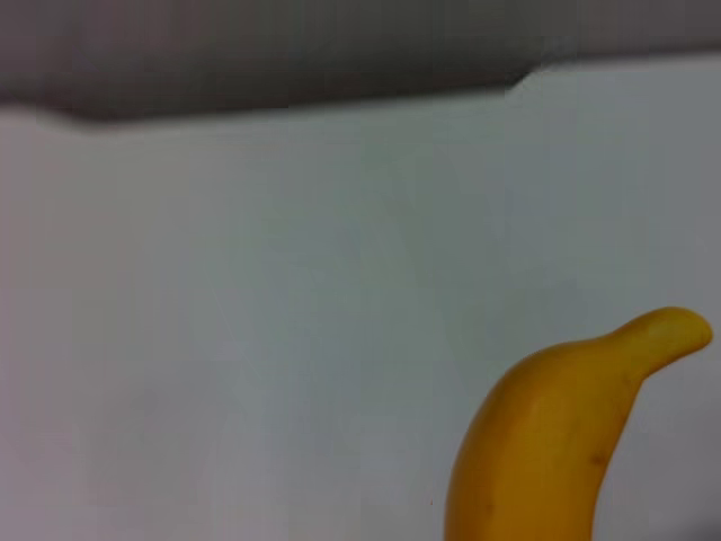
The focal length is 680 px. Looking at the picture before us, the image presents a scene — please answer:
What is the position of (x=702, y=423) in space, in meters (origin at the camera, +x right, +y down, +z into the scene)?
(0.183, 0.079, 0.364)

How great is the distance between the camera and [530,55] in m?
0.55

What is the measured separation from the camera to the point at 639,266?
1.410 feet

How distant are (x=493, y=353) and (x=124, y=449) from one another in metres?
0.19

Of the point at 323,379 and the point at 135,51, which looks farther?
the point at 135,51

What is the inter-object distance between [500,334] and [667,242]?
0.15 metres

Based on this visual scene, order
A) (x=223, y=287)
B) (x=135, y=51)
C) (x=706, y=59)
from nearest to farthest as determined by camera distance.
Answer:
(x=223, y=287), (x=135, y=51), (x=706, y=59)

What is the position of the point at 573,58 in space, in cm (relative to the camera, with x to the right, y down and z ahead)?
(18.0, -17.6, 56.6)

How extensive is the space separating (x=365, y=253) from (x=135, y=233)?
12.7 cm

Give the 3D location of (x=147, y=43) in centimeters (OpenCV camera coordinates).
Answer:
(-12.9, -14.4, 43.3)

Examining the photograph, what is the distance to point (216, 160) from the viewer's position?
0.42 metres

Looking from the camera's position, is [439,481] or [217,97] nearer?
[439,481]

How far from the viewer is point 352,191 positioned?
42.3 centimetres

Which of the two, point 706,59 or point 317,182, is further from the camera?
point 706,59

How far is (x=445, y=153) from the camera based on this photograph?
46.0cm

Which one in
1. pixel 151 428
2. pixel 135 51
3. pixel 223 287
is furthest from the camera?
pixel 135 51

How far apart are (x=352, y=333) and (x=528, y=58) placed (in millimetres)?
311

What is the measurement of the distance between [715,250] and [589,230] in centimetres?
8.6

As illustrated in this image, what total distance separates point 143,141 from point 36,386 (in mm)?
166

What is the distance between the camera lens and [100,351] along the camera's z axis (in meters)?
0.33

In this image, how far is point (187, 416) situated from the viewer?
1.031 feet

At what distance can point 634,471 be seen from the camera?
1.109 feet

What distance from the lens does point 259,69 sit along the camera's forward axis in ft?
1.56
